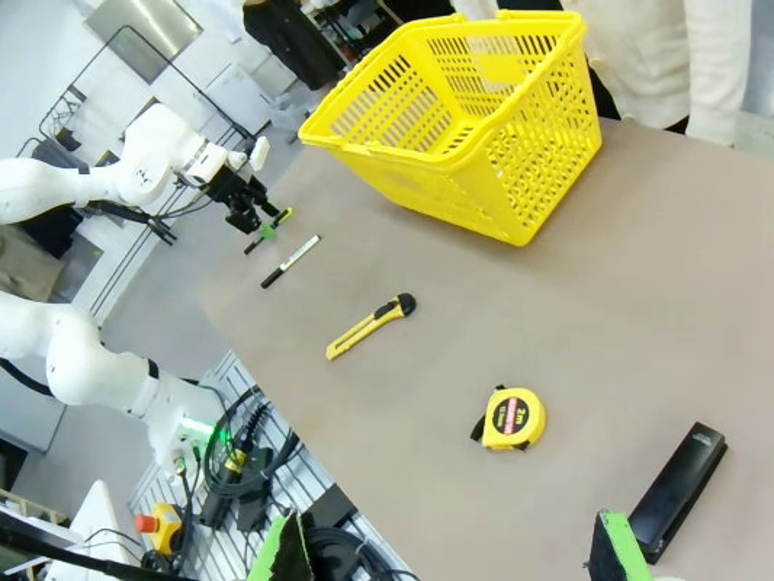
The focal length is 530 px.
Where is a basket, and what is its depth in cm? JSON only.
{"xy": [443, 122], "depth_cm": 78.8}
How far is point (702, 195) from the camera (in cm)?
52.1
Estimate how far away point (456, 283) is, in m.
0.653
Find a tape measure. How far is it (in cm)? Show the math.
Location: (510, 424)
Endpoints: (498, 449), (529, 390)
Size in the image = sqrt((529 - 498)**2 + (449 - 390)**2) = 67 px
Real size ~ 6.4 cm
Depth = focal length * real size / size in the image = 530 * 6.4 / 67 = 50.6 cm
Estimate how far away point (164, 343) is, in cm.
310.4
